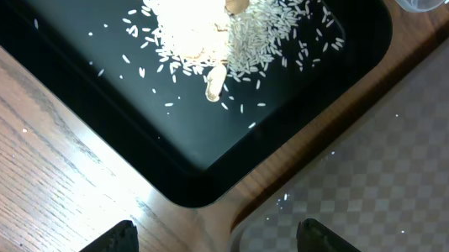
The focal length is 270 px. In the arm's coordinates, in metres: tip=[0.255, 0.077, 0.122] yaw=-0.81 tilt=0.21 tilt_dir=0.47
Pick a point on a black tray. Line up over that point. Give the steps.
Black tray: pixel (71, 61)
Going straight down, the gripper lands at: (205, 138)
Gap right in the picture ≈ -0.099 m
Gap up in the picture ≈ 0.060 m
Picture right, in the arm's axes = (cos(yaw), sin(yaw)) = (cos(-0.81), sin(-0.81)) = (0.689, -0.724)
Picture up, in the arm's axes = (-sin(yaw), cos(yaw)) = (0.724, 0.689)
Move = gap right * picture right + gap up * picture up = -0.099 * (0.689, -0.724) + 0.060 * (0.724, 0.689) = (-0.025, 0.113) m
New position = tip + move = (0.255, 0.077) + (-0.025, 0.113) = (0.230, 0.190) m
Distance to move = sqrt((-0.025)^2 + 0.113^2) = 0.116 m
Already lined up (within 0.02 m)? 0.116 >= 0.02, so no
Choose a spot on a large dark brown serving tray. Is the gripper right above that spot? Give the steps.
Large dark brown serving tray: pixel (399, 179)
Going straight down, the gripper lands at: (205, 138)
Gap right in the picture ≈ 0.171 m
Gap up in the picture ≈ -0.038 m
Picture right, in the arm's axes = (cos(yaw), sin(yaw)) = (cos(-0.81), sin(-0.81)) = (0.689, -0.724)
Picture up, in the arm's axes = (-sin(yaw), cos(yaw)) = (0.724, 0.689)
Move = gap right * picture right + gap up * picture up = 0.171 * (0.689, -0.724) + (-0.038) * (0.724, 0.689) = (0.090, -0.150) m
New position = tip + move = (0.255, 0.077) + (0.090, -0.150) = (0.345, -0.073) m
Distance to move = sqrt(0.090^2 + (-0.150)^2) = 0.175 m
Lined up (within 0.02 m)? 0.175 >= 0.02, so no
